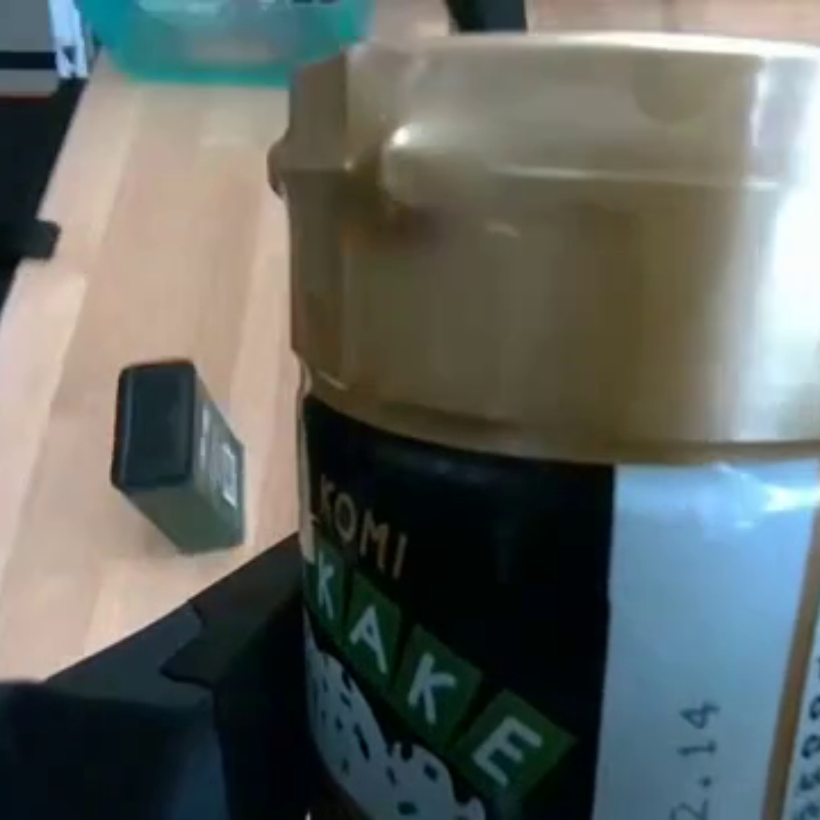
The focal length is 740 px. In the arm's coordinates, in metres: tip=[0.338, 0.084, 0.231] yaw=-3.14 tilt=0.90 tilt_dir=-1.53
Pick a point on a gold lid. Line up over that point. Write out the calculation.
Gold lid: pixel (634, 228)
Spot straight below the gripper: (562, 539)
Offset right in the image ~ 0.003 m
Offset up in the image ~ -0.003 m
Image right, in the arm's axes = (cos(yaw), sin(yaw)) = (cos(-3.14), sin(-3.14)) = (-1.000, -0.002)
Image up, in the arm's axes = (-sin(yaw), cos(yaw)) = (0.002, -1.000)
Move = offset right * image right + offset up * image up = 0.003 * (-1.000, -0.002) + (-0.003) * (0.002, -1.000) = (-0.003, 0.003) m
Target = tip + move = (0.338, 0.084) + (-0.003, 0.003) = (0.335, 0.087) m
Length of the move = sqrt((-0.003)**2 + 0.003**2) = 0.004 m
Already lined up (within 0.02 m)? 0.004 < 0.02, so yes
